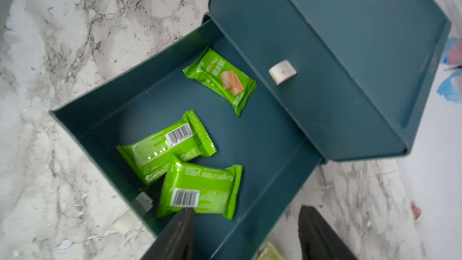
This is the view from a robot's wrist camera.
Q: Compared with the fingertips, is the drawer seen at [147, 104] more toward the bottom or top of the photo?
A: top
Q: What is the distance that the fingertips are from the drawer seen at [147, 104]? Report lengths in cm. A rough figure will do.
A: about 17 cm
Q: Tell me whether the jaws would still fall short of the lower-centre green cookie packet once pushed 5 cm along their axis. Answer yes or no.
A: yes
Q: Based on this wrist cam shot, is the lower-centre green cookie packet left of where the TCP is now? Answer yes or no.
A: yes
